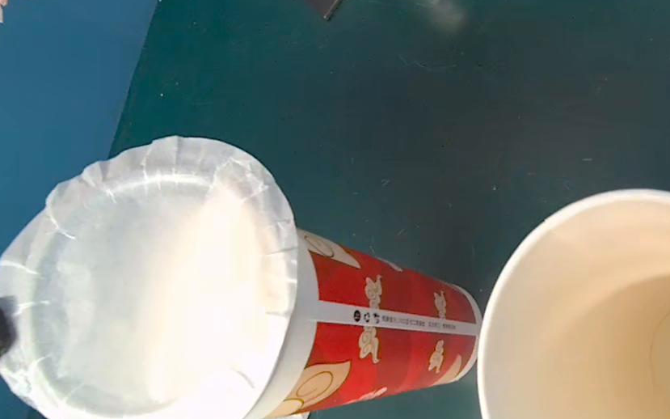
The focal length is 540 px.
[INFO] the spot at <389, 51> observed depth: 0.456 m
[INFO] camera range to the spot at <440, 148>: 0.395 m
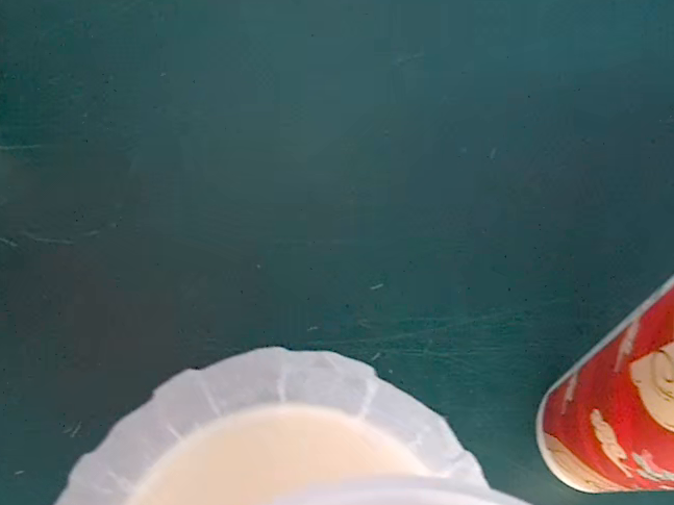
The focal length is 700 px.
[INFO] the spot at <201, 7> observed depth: 0.402 m
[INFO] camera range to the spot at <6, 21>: 0.393 m
